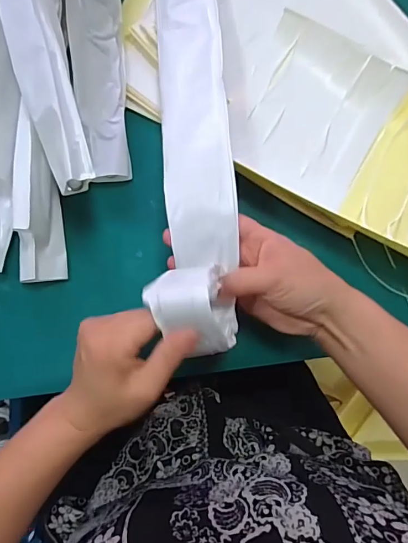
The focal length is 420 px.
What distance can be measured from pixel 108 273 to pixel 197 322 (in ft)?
0.47

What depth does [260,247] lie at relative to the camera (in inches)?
13.48

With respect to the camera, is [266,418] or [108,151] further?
[266,418]

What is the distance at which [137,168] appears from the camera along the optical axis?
41.0 centimetres

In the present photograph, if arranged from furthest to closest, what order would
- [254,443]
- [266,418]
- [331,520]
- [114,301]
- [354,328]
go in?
[266,418] > [254,443] > [114,301] > [354,328] > [331,520]

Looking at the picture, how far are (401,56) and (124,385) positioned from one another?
1.269 ft

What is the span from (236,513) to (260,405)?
351 millimetres

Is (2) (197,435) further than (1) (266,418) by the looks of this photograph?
No

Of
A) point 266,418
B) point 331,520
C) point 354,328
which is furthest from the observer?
point 266,418

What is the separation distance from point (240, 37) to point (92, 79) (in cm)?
15.1

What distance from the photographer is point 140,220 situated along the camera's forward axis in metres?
0.40

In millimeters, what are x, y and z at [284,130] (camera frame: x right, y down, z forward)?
(75, -129, 422)

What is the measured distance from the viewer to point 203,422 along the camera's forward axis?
43.5cm

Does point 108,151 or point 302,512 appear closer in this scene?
point 302,512

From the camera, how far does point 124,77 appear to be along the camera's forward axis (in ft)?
1.37

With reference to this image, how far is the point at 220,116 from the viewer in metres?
0.36

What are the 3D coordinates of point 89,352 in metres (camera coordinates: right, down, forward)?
(-0.077, 0.056, 0.276)

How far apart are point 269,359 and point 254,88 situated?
256mm

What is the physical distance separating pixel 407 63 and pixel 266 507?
40.3cm

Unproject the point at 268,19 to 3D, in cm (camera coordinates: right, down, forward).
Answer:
(6.1, -23.9, 44.4)

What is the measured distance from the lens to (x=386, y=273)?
1.383ft

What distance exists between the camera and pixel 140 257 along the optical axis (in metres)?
0.40

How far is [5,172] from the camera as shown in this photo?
1.172ft
